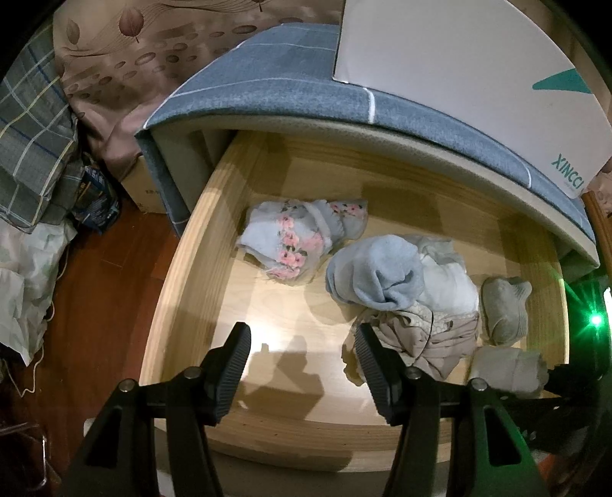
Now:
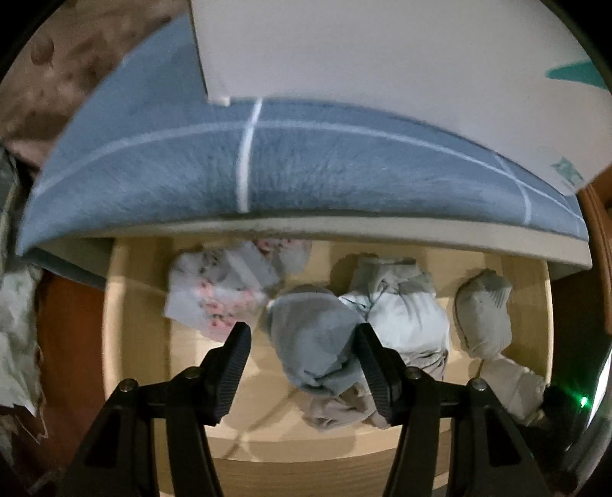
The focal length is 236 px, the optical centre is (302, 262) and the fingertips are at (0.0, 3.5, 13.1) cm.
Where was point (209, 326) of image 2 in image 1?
[281, 256]
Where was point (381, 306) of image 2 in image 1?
[425, 265]
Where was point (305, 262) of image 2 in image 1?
[361, 232]
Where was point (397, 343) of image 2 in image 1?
[437, 298]
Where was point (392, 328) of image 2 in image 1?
[433, 282]
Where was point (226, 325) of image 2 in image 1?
[295, 259]
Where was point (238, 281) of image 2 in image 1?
[313, 223]
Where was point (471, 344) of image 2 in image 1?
[492, 322]
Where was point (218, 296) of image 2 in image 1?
[296, 230]
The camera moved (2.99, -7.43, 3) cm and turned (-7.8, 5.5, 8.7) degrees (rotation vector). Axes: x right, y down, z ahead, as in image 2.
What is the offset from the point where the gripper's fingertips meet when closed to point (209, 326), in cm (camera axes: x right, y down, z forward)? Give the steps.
Same point in image 1: (281, 256)
Lens distortion: small
With the camera's turn undone = (281, 256) rotated by (7.8, -5.5, -8.7) degrees = (254, 228)
Disparity in y = 228 - 326 = -98 px
Pixels from centre = 228 - 262 = -34 px
Depth = (focal length * move down - pixels from centre * move ahead) / disparity = (236 * (-7.43) - (-34) * 3) / (-98) = (-1753.48 - (-102)) / (-98) = -1651.48 / (-98) = 16.9 cm
Right of the camera ~ -7.2 cm
Down from the camera ~ 4.9 cm
Offset = (right, down, depth) - fingertips = (-7.2, 4.9, 16.9) - (0.0, 3.5, 13.1) = (-7.2, 1.4, 3.8) cm
Would closing now pinch that exact spot? no
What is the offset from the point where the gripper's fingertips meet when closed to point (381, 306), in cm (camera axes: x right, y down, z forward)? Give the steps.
Same point in image 1: (425, 265)
Lens distortion: significant, but it mostly cancels in the depth
With the camera's turn undone = (425, 265) rotated by (7.8, -5.5, -8.7) degrees = (396, 217)
Disparity in y = 217 - 306 = -89 px
Pixels from centre = 217 - 262 = -45 px
Depth = (focal length * move down - pixels from centre * move ahead) / disparity = (236 * (-7.43) - (-45) * 3) / (-89) = (-1753.48 - (-135)) / (-89) = -1618.48 / (-89) = 18.2 cm
Right of the camera ~ 6.4 cm
Down from the camera ~ 3.6 cm
Offset = (right, down, depth) - fingertips = (6.4, 3.6, 18.2) - (0.0, 3.5, 13.1) = (6.4, 0.1, 5.1) cm
Would closing now pinch that exact spot? no
